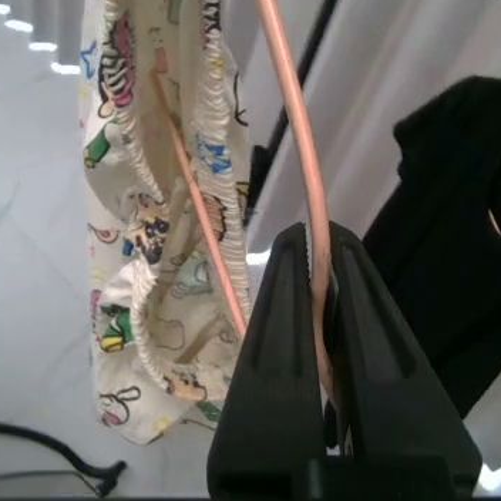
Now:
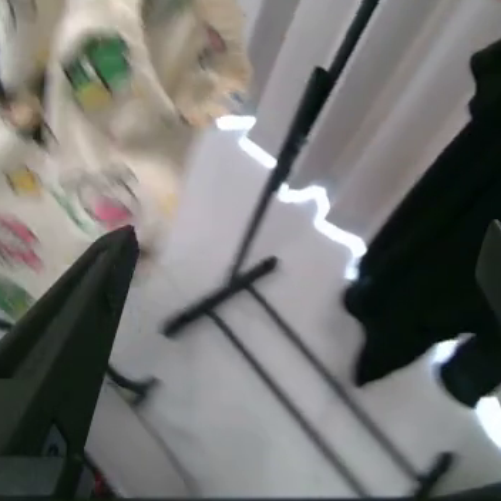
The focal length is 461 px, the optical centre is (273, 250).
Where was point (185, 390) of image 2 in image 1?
[158, 471]
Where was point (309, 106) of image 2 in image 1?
[253, 180]
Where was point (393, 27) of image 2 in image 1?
[326, 100]
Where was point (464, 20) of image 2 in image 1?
[388, 91]
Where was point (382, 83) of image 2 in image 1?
[323, 149]
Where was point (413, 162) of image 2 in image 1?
[360, 219]
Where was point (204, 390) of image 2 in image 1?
[177, 469]
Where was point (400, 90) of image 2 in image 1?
[340, 154]
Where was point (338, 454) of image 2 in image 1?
out of view
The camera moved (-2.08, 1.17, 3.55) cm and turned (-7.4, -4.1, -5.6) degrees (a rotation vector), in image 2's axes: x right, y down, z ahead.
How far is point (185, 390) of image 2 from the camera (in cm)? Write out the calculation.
Same point in image 1: (158, 471)
Lens distortion: small
Without the rotation = (158, 471) rotated by (7.4, 4.1, 5.6) degrees = (180, 389)
Parallax in x = 180 - 185 = -5 px, too small to triangulate
Estimated depth: about 114.4 cm
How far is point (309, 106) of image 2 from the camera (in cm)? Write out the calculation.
Same point in image 1: (253, 180)
Lens distortion: small
Without the rotation = (253, 180) rotated by (7.4, 4.1, 5.6) degrees = (296, 118)
Parallax in x = 296 - 309 = -13 px
Pixels from centre = 296 - 273 = 23 px
Depth = (focal length * move right - pixels from centre * move ahead) / parallax = (461 * (-2.08) - 23 * 3.55) / (-13) = (-958.88 - 81.65) / (-13) = -1040.53 / (-13) = 80.0 cm
